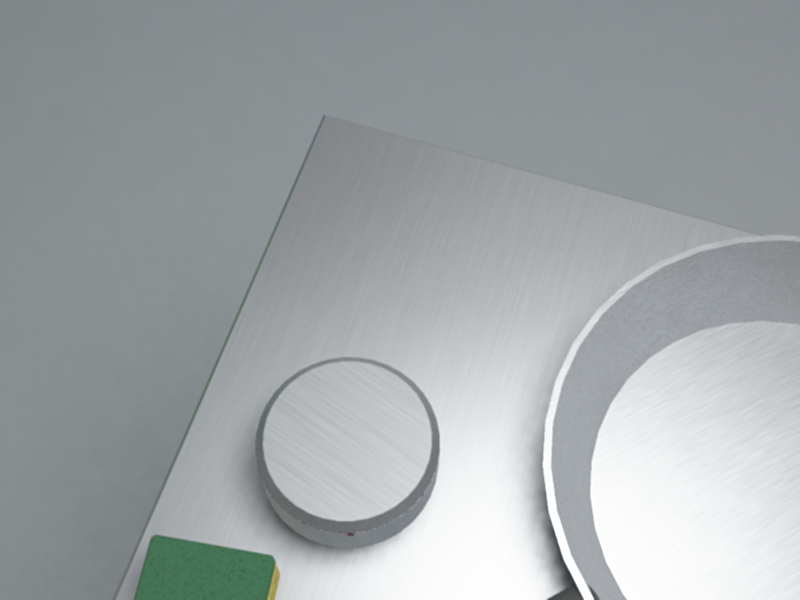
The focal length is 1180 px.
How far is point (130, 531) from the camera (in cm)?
118.3
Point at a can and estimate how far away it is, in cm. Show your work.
Position in the image: (348, 452)
Opposite edges: (347, 357), (347, 547)
Span in pixels = 547 - 357 = 190 px
True span ~ 8.7 cm
Depth = focal length * true span / span in pixels = 1180 * 8.7 / 190 = 54.0 cm
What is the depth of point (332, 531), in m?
0.524
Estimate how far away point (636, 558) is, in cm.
54.5
